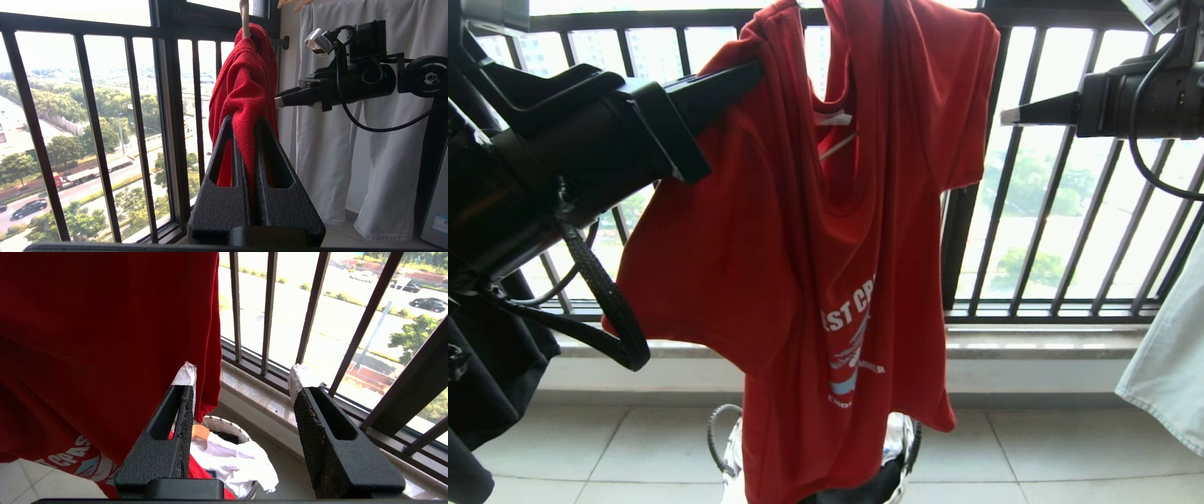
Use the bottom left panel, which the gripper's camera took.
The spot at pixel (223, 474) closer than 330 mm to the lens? No.
